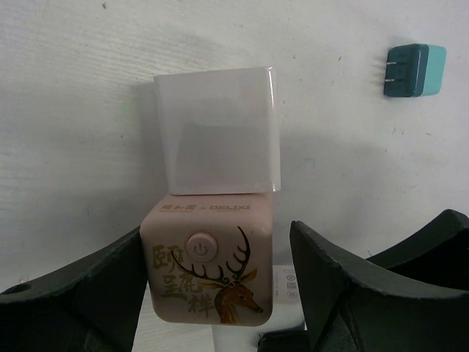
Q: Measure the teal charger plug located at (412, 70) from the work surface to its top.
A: 2.7 cm
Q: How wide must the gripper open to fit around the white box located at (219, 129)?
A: 5.2 cm
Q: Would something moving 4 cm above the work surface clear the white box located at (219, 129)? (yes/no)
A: no
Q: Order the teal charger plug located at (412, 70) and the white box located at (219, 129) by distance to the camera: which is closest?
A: the white box
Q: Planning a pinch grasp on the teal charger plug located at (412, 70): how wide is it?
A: 4.6 cm
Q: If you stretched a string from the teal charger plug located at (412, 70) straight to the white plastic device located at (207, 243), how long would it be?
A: 21.9 cm
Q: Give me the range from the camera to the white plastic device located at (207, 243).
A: 11.2 cm
